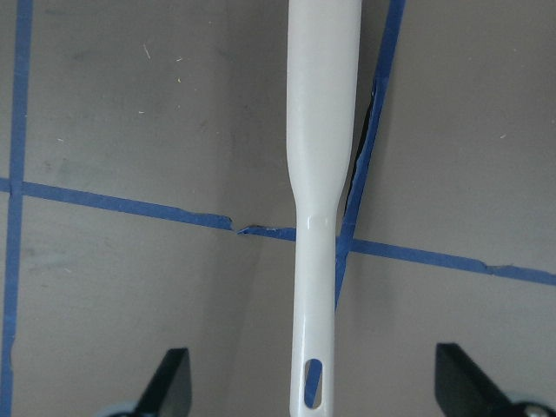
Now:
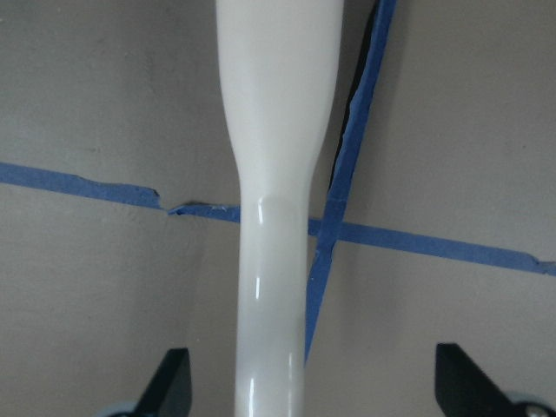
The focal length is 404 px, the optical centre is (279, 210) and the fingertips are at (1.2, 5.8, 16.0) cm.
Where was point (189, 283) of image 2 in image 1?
[248, 283]
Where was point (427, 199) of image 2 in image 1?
[409, 223]
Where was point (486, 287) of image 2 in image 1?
[452, 284]
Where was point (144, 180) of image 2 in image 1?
[223, 211]
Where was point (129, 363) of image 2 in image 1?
[201, 345]
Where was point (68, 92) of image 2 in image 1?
[179, 155]
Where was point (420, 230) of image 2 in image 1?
[405, 244]
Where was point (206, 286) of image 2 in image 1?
[259, 285]
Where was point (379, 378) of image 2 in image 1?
[380, 354]
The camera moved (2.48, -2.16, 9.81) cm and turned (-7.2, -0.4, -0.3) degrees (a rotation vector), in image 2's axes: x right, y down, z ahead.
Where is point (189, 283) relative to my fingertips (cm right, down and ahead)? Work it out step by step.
In image 1: (248, 283)
Lens distortion: small
Without the rotation = (248, 283) rotated by (7.2, 0.4, 0.3) degrees = (251, 231)
Shift in x = 251 − 189 = 62 px
Pixels from centre = 251 − 279 = -28 px
Depth = (focal length × move right − pixels from centre × move ahead) / shift = (404 × 2.48 − (-28) × 9.81) / 62 = (1001.92 − (-274.68)) / 62 = 1276.6 / 62 = 20.6 cm
Right of the camera = (x − centre x) × depth / focal length = (189 − 279) × 20.6 / 404 = -4.6 cm
Down from the camera = (y − centre y) × depth / focal length = (283 − 210) × 20.6 / 404 = 3.7 cm
Offset = (right, down, depth) − fingertips = (-4.6, 3.7, 20.6) − (1.2, 5.8, 16.0) = (-5.8, -2.1, 4.6) cm
Would closing now pinch that exact spot? no
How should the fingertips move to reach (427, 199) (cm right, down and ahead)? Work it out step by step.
In image 1: (409, 223)
Lens distortion: small
Without the rotation = (409, 223) rotated by (7.2, 0.4, 0.3) degrees = (413, 173)
Shift in y = 173 − 199 = -26 px
Pixels from centre = 173 − 210 = -37 px
Depth = (focal length × move down − pixels from centre × move ahead) / shift = (404 × (-2.16) − (-37) × 9.81) / (-26) = (-872.64 − (-362.97)) / (-26) = -509.67 / (-26) = 19.6 cm
Right of the camera = (x − centre x) × depth / focal length = (427 − 279) × 19.6 / 404 = 7.2 cm
Down from the camera = (y − centre y) × depth / focal length = (199 − 210) × 19.6 / 404 = -0.5 cm
Offset = (right, down, depth) − fingertips = (7.2, -0.5, 19.6) − (1.2, 5.8, 16.0) = (6.0, -6.3, 3.6) cm
Would closing now pinch that exact spot? no
